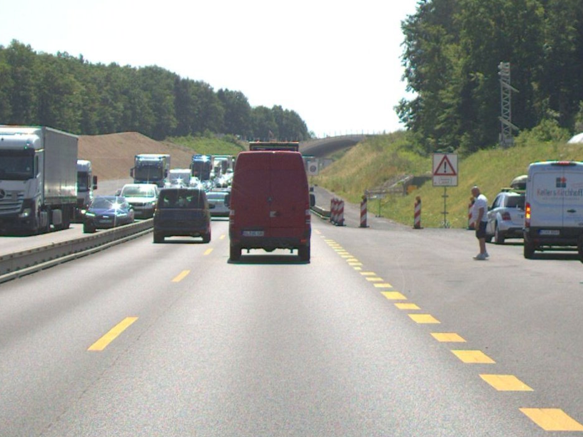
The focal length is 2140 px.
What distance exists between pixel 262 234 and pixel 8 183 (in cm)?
2964

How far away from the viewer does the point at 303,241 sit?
164 ft

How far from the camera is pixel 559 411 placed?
1559 centimetres

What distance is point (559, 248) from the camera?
5681 centimetres

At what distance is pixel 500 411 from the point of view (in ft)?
51.4

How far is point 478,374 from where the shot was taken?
738 inches

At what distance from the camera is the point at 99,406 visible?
51.4ft

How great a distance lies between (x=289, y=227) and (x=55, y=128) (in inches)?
1228

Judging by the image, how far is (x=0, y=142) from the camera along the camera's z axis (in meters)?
78.3

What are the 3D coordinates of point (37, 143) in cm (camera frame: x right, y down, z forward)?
(-927, -271, 7825)

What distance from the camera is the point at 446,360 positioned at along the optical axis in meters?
20.4

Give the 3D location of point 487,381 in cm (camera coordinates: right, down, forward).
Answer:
(167, 138, 1827)

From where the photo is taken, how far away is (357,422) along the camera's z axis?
14.8 m

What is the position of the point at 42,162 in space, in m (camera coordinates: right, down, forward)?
(-9.22, -2.05, 79.46)
